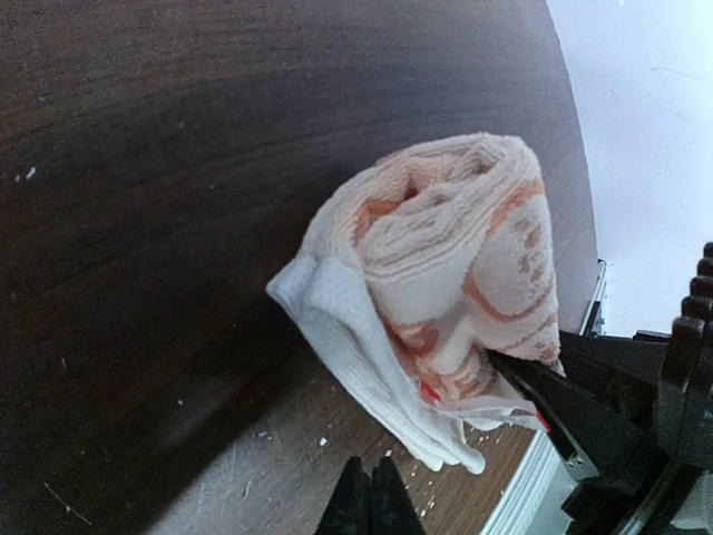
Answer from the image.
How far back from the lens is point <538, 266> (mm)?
approximately 107 mm

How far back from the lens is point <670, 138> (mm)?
approximately 405 mm

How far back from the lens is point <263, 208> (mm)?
approximately 109 mm

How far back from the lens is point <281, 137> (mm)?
approximately 112 mm

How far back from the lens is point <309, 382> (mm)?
approximately 124 mm

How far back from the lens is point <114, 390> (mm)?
approximately 78 mm

